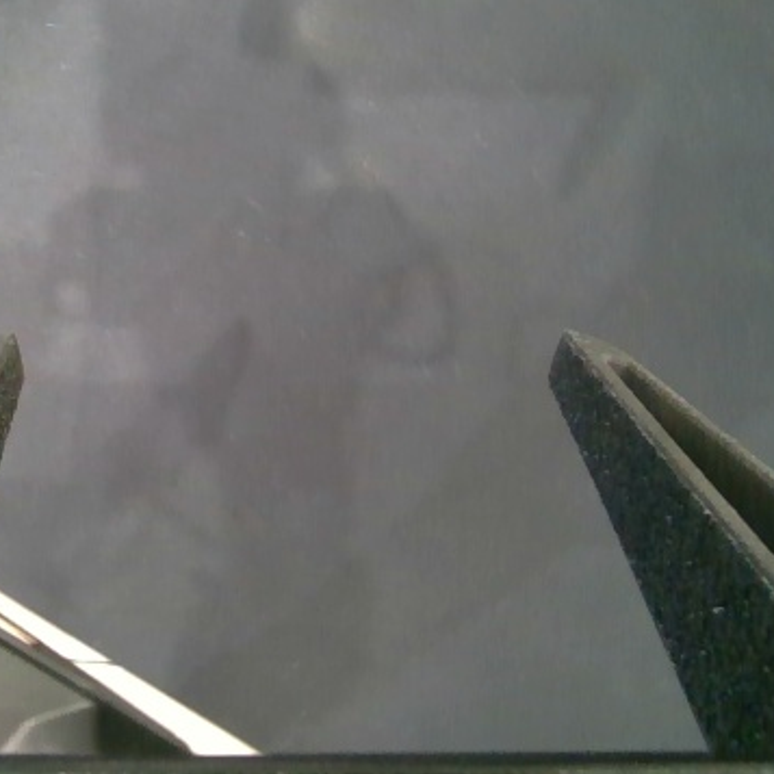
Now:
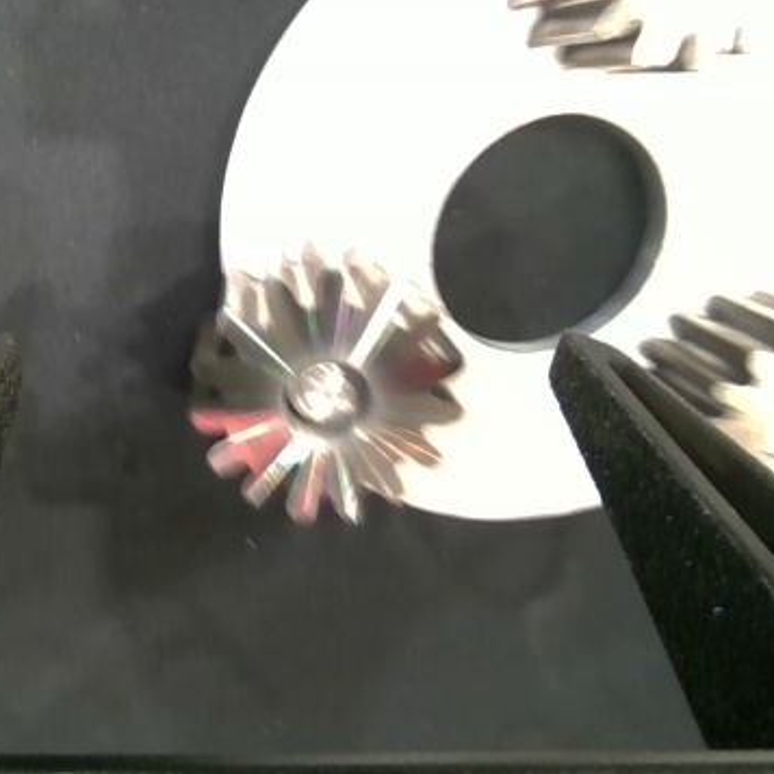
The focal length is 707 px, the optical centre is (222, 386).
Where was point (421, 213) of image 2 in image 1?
out of view
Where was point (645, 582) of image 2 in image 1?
on the gripper
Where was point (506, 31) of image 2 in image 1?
out of view
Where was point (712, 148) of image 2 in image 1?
out of view
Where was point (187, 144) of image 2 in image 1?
out of view
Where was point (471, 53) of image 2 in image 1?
out of view
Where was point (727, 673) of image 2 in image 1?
on the gripper
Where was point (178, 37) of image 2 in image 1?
out of view
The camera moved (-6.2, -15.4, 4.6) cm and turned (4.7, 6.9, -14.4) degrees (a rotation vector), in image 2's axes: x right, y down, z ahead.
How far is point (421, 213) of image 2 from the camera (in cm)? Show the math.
Same point in image 1: out of view, so can't triangulate
Estimated depth ≈ 14.8 cm
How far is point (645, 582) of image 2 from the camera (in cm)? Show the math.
Same point in image 1: it moves with the camera, so can't triangulate
Estimated depth ≈ 9.9 cm
